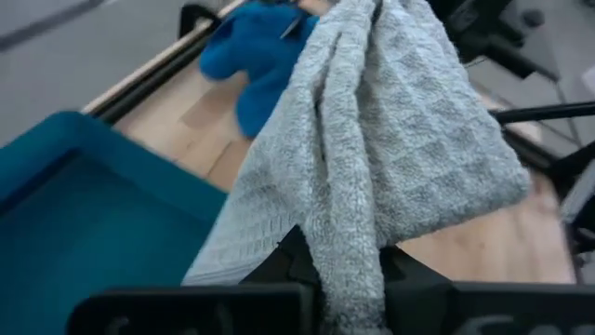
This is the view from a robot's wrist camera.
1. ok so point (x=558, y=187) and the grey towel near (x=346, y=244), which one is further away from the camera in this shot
Point (x=558, y=187)
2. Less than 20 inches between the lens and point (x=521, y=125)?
Nope
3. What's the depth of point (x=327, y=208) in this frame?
Approx. 2.9 inches
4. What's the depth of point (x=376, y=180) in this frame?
Approx. 3.1 inches
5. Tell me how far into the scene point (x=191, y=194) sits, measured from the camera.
Approx. 12.3 inches
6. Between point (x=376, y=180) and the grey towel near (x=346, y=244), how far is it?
Approx. 0.8 inches
